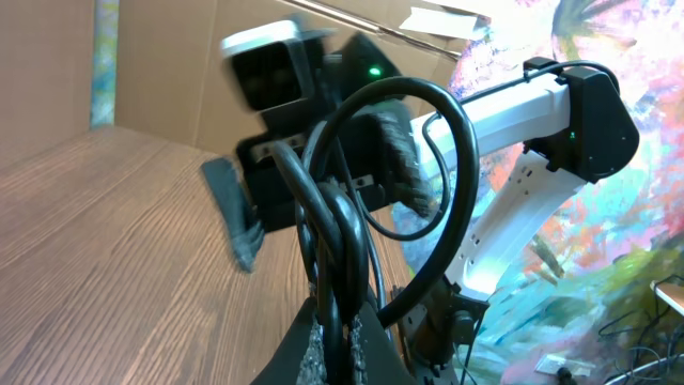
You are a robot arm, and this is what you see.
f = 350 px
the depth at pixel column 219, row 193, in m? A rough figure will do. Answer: I'd say 0.20 m.
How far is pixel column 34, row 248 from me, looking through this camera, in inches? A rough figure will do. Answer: That's 20 in.
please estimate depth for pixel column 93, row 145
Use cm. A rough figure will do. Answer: 79 cm or so.
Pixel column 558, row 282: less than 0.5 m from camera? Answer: Nope
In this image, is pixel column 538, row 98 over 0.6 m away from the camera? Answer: Nope
